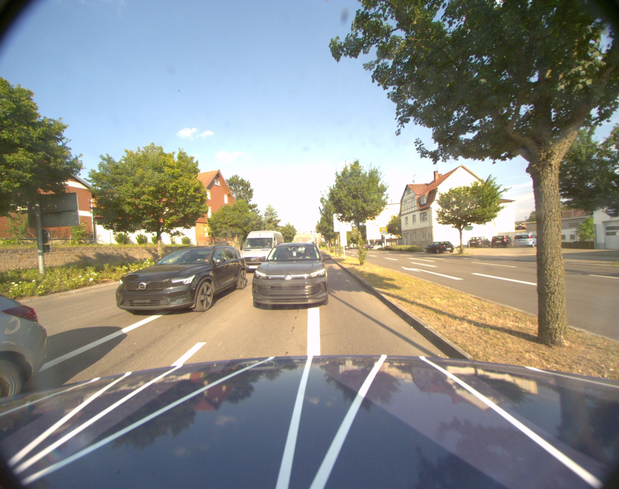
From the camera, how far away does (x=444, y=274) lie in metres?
10.5

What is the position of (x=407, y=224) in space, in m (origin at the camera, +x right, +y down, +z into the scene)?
(18.25, -4.19, 40.83)

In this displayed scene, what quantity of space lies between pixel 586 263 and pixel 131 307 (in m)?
21.1

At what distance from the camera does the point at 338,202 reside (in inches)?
494

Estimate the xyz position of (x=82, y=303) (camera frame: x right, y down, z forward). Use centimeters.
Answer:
(-736, 180, 699)

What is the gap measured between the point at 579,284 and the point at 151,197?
2091 centimetres

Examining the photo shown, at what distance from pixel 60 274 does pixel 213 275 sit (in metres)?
9.23

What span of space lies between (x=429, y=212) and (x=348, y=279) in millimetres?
28956

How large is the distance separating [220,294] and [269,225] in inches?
1808

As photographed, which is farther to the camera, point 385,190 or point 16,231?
point 16,231

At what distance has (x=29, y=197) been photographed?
8.03m

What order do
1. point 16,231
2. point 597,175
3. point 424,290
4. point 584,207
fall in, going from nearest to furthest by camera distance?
point 424,290, point 597,175, point 584,207, point 16,231

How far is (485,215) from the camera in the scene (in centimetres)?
1909

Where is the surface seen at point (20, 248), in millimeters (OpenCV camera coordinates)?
(-20296, 110, 15184)

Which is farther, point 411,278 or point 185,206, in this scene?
point 185,206

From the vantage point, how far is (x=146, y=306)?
4.44 m

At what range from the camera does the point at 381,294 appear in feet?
21.0

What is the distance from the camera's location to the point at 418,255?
80.0ft

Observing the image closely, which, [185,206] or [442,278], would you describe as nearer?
[442,278]

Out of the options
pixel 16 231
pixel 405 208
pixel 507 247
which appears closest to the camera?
pixel 16 231

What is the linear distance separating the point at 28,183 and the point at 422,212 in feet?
130

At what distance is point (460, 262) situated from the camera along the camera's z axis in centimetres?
1612

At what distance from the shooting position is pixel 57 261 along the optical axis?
15766mm
